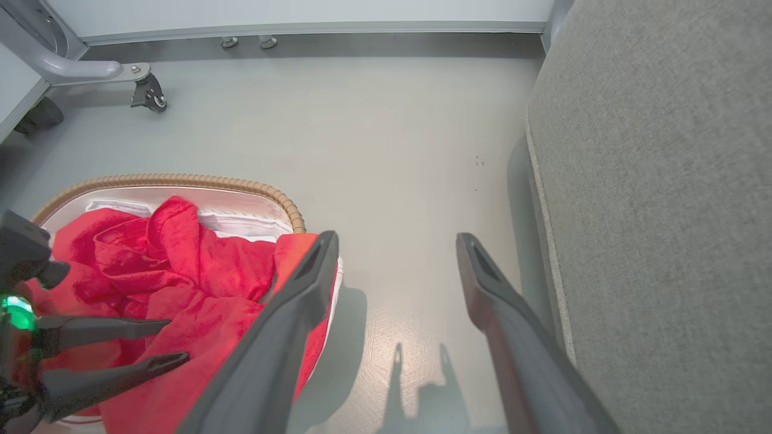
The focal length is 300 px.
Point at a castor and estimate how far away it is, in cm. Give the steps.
Position in the image: (147, 97)
Edge pixels: (148, 108), (155, 76)
Apparent size = √((155 - 148)² + (108 - 76)²) = 33 px
Physical size ≈ 6.1 cm
Distance from the camera = focal length · physical size / apparent size = 300 · 6.1 / 33 = 55.5 cm
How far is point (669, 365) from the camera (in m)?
0.137
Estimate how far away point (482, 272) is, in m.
0.088
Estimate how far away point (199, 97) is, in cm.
57.7
